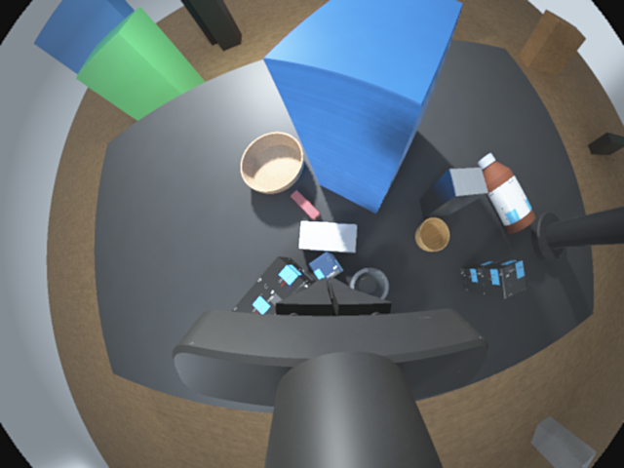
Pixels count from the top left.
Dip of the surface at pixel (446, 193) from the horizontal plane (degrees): 90
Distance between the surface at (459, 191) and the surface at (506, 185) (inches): 5.6
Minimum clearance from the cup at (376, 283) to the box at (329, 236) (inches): 1.0
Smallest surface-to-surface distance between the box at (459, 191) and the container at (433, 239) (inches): 0.2
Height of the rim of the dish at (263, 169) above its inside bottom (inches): 1.0
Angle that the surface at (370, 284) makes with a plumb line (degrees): 89
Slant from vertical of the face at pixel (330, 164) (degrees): 0
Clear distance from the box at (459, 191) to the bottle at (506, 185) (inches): 2.7
